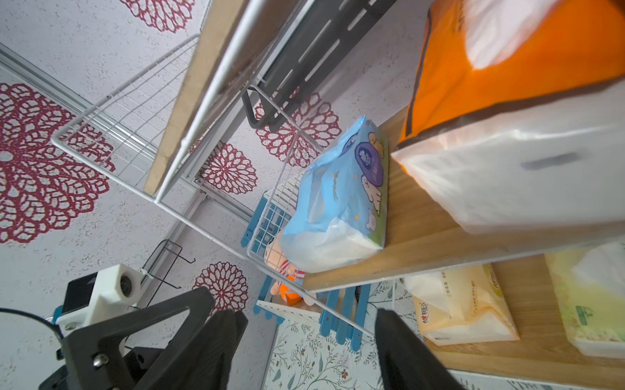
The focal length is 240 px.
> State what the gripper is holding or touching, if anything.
The gripper isn't holding anything.
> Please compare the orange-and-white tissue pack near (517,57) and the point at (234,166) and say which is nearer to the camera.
the orange-and-white tissue pack near (517,57)
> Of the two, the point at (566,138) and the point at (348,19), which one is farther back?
the point at (348,19)
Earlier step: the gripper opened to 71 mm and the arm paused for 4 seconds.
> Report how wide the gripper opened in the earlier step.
71 mm
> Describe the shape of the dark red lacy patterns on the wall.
They are round, like doilies or flowers.
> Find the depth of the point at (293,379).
53.5 cm
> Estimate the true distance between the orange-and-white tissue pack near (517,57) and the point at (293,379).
63.4 cm
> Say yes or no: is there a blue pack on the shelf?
Yes, there is.
